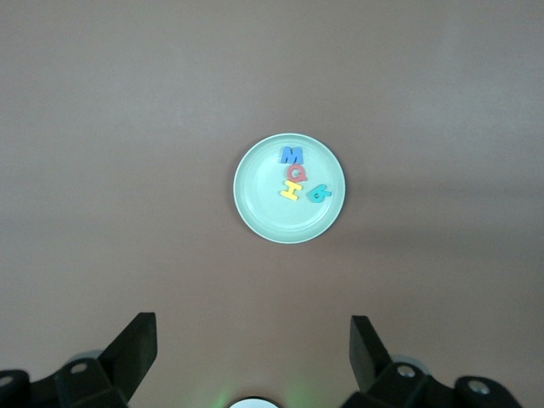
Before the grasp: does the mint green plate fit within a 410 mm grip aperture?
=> Yep
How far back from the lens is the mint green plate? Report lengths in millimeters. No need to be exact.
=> 624 mm
